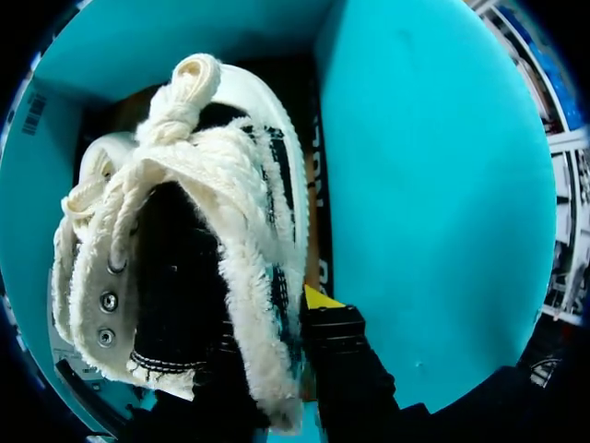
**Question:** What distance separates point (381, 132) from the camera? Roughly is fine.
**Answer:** 3 inches.

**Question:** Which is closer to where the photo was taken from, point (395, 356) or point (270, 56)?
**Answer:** Point (395, 356), by the look of it.

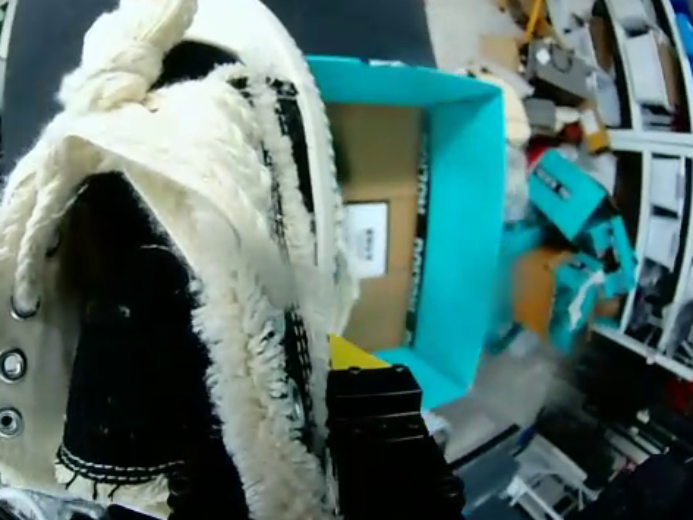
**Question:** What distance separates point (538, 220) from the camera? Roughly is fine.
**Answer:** 53 inches.

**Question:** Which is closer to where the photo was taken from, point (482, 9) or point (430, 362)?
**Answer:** Point (430, 362), by the look of it.

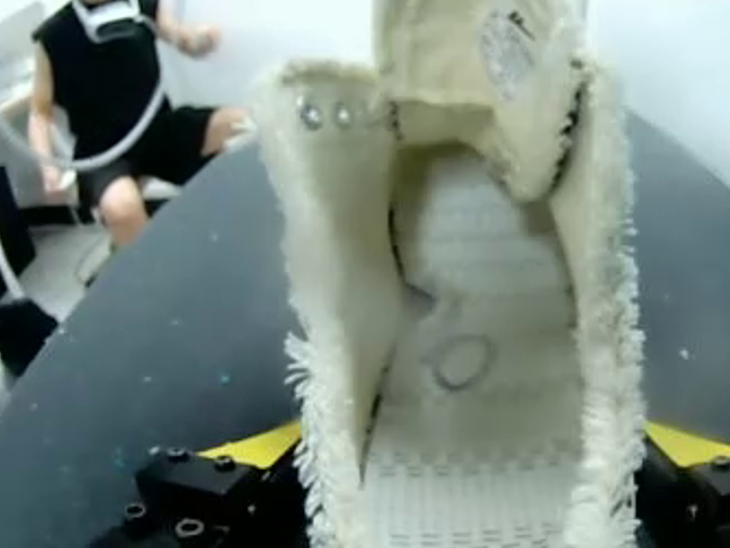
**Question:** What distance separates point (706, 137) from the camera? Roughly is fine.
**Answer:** 11 inches.

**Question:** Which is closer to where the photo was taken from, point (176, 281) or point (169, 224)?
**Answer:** Point (176, 281), by the look of it.

